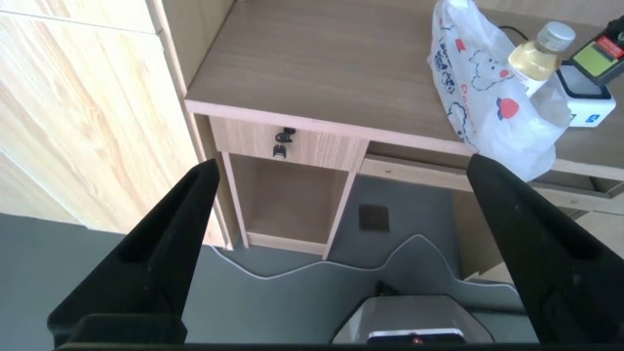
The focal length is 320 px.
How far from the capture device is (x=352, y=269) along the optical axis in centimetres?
111.4

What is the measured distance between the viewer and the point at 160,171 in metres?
0.69

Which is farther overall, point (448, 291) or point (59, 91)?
point (448, 291)

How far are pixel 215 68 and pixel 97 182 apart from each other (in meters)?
0.45

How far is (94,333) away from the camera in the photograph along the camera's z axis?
63 millimetres

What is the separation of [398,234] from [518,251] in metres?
1.15

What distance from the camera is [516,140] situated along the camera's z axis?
427 millimetres

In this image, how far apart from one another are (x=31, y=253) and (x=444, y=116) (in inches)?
51.55

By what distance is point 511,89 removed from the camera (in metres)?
0.42

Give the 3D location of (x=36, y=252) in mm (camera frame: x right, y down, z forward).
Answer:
(-917, 230, 1050)

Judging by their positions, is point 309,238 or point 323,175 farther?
point 323,175

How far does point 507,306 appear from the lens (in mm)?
1102

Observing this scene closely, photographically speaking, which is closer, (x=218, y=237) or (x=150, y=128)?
(x=150, y=128)

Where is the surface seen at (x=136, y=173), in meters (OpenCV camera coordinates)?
(-0.397, -0.021, 0.713)

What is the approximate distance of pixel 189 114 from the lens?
559 millimetres

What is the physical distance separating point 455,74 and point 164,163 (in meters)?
0.58

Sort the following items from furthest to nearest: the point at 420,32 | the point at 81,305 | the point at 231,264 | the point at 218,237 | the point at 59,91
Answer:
the point at 231,264, the point at 218,237, the point at 420,32, the point at 59,91, the point at 81,305

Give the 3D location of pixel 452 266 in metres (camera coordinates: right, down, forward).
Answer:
(0.510, 0.306, 1.153)

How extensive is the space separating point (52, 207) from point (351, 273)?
0.94m

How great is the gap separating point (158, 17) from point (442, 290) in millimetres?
1135

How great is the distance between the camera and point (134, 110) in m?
0.55

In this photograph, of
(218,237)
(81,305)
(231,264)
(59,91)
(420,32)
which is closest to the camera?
(81,305)

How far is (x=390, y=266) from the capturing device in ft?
3.71
